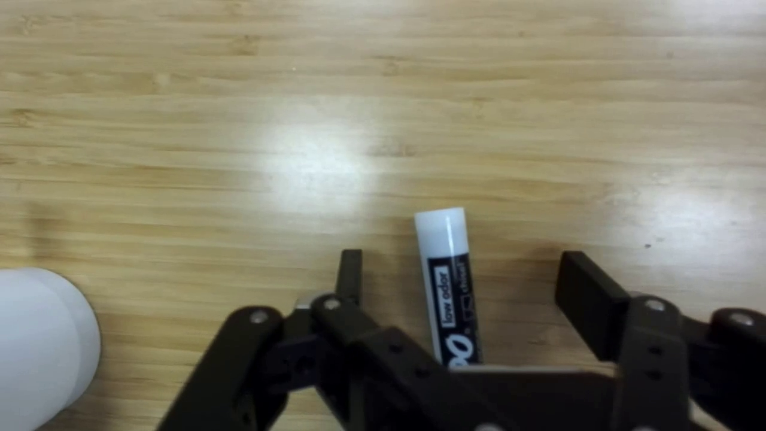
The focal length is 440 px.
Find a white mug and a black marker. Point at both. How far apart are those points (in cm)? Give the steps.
White mug: at (41, 348), depth ≈ 15.8 cm
Black marker: at (447, 287), depth ≈ 15.3 cm
Gap in the image plane ≈ 14.7 cm
Depth gap = 15.8 − 15.3 = 0.5 cm
Total distance = √(gap in the image plane² + depth gap²) = √(14.7² + 0.5²) = 14.7 cm
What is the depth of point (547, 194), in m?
0.169
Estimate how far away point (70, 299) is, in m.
0.178
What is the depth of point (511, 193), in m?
0.170
